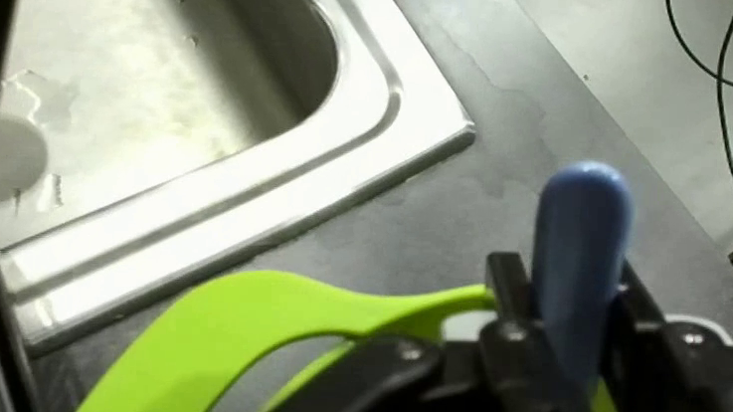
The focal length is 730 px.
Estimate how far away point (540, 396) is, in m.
0.10
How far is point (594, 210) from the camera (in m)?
0.14
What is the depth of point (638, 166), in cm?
33.4
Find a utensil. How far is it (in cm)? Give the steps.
Pixel: (583, 220)
Edge pixels: (531, 269), (621, 279)
Span in pixels = sqrt((621 - 531)^2 + (279 - 269)^2) = 91 px
True span ≈ 1.9 cm
Depth = focal length * true span / span in pixels = 730 * 1.9 / 91 = 15.2 cm
